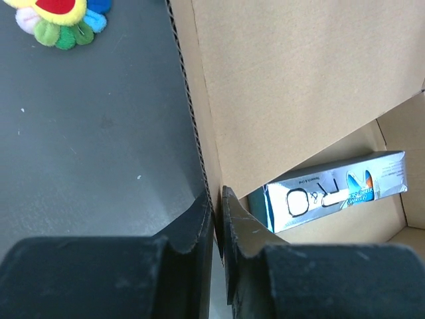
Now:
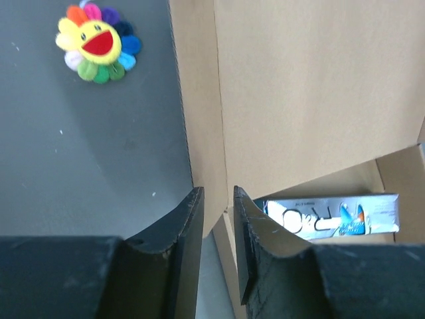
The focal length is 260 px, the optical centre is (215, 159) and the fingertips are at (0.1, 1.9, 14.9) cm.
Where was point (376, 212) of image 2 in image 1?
[384, 175]
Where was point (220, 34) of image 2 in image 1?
out of view
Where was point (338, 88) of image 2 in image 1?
[348, 39]
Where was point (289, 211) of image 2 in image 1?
[293, 191]
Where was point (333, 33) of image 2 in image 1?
out of view
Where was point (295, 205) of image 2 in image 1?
[299, 183]
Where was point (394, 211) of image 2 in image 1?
[402, 170]
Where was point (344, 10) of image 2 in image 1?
out of view
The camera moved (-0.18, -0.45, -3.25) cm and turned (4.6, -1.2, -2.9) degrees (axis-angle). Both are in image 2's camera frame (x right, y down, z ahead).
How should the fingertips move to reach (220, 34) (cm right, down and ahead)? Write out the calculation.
Match in image 1: out of view, so can't triangulate
Estimated depth ≈ 17.3 cm
Right of the camera = (x − centre x) × depth ÷ focal length = (220 − 215) × 17.3 ÷ 260 = 0.3 cm
Down from the camera = (y − centre y) × depth ÷ focal length = (34 − 159) × 17.3 ÷ 260 = -8.3 cm
Offset = (right, down, depth) − fingertips = (0.3, -8.3, 17.3) − (0.1, 1.9, 14.9) = (0.2, -10.2, 2.4) cm
Between the fingers? no
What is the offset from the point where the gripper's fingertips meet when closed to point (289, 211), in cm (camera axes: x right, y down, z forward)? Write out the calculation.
Match in image 1: (293, 191)
Lens distortion: small
With the camera's turn undone = (293, 191) rotated by (-4.6, 1.2, 2.9) degrees = (298, 217)
Parallax in x = 298 − 289 = 9 px, too small to triangulate
Estimated depth ≈ 26.5 cm
Right of the camera = (x − centre x) × depth ÷ focal length = (289 − 215) × 26.5 ÷ 260 = 7.5 cm
Down from the camera = (y − centre y) × depth ÷ focal length = (211 − 159) × 26.5 ÷ 260 = 5.3 cm
Offset = (right, down, depth) − fingertips = (7.5, 5.3, 26.5) − (0.1, 1.9, 14.9) = (7.4, 3.4, 11.6) cm
Between the fingers? no
